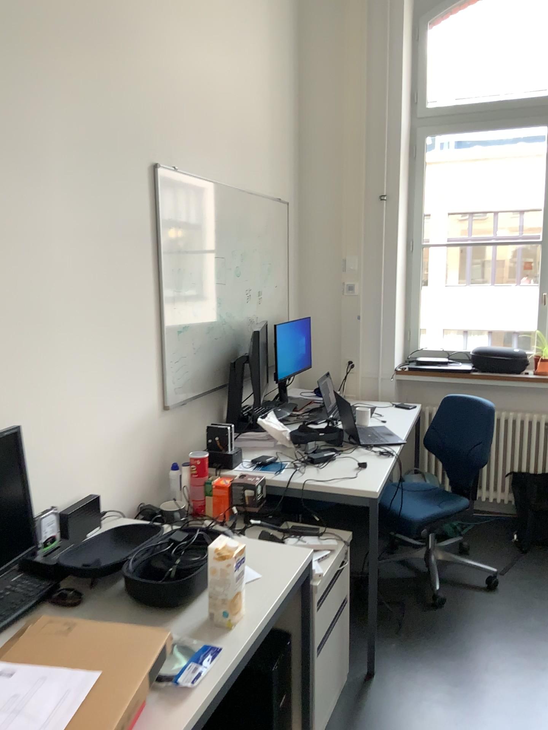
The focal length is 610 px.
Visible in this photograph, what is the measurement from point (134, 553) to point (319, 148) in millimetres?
2988

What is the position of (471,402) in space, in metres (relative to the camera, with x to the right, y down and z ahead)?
(1.08, 0.25, 3.31)

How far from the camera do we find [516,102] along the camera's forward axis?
3766mm

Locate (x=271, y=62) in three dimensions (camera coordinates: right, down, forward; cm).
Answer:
(-1, -174, 359)

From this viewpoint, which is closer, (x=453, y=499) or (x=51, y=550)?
(x=51, y=550)

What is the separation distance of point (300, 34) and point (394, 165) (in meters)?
1.03

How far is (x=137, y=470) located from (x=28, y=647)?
1289 millimetres

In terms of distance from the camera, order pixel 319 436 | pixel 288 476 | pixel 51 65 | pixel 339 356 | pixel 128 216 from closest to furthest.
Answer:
pixel 51 65
pixel 128 216
pixel 288 476
pixel 319 436
pixel 339 356

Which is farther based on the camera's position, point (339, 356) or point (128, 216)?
point (339, 356)

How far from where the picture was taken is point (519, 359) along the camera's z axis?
3824 millimetres

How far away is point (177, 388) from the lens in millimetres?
2686

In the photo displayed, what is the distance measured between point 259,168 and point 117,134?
1.37m

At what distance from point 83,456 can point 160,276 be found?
0.80 meters

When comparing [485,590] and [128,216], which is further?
[485,590]

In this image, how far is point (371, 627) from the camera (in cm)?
249

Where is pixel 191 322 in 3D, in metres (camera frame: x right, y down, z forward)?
(-0.37, -0.16, 2.77)

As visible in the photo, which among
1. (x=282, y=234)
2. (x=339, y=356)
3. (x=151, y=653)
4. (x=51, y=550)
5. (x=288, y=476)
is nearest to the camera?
(x=151, y=653)

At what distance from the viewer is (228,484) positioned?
2.44m

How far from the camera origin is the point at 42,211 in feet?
6.15

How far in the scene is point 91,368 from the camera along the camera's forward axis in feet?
7.02

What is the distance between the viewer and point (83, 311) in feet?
6.82

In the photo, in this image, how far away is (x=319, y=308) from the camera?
13.4ft

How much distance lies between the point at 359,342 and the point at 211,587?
8.90ft
